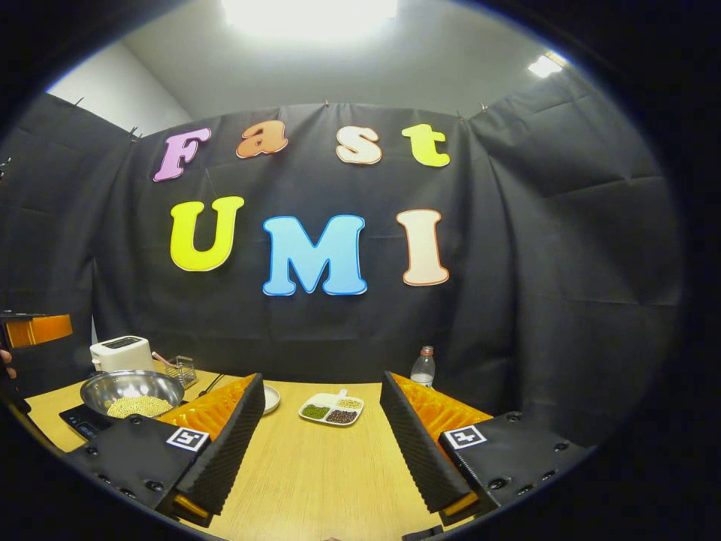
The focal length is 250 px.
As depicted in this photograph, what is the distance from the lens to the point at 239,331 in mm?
750

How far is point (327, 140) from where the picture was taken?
2.863 feet

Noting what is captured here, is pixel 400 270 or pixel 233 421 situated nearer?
pixel 233 421

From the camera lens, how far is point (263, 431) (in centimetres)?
42.2

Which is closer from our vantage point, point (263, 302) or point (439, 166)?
point (263, 302)

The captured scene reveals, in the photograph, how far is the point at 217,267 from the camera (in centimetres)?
76.4

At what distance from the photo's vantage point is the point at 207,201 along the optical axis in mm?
783

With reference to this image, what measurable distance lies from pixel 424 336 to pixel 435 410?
0.77 metres

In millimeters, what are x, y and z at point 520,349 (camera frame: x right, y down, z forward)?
(569, 298, 664)

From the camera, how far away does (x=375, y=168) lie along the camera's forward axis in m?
0.87

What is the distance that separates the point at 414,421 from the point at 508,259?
895 mm

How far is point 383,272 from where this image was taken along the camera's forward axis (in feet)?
2.70

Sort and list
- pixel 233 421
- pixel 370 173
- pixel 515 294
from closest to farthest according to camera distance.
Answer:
pixel 233 421, pixel 515 294, pixel 370 173

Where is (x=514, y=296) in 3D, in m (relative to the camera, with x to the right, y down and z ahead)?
(0.577, 0.102, 0.764)

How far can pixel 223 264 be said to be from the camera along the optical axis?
76.9 centimetres

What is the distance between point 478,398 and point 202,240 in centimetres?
129.5

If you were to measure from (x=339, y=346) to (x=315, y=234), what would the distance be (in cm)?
44.8

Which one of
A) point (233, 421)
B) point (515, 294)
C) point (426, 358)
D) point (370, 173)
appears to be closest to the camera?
point (233, 421)

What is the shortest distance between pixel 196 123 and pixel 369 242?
3.789 ft

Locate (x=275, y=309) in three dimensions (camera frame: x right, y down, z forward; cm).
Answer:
(-28.7, 15.3, 77.3)

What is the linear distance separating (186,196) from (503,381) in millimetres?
1534

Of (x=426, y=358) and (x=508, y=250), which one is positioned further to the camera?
(x=508, y=250)

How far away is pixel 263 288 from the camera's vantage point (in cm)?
77.3
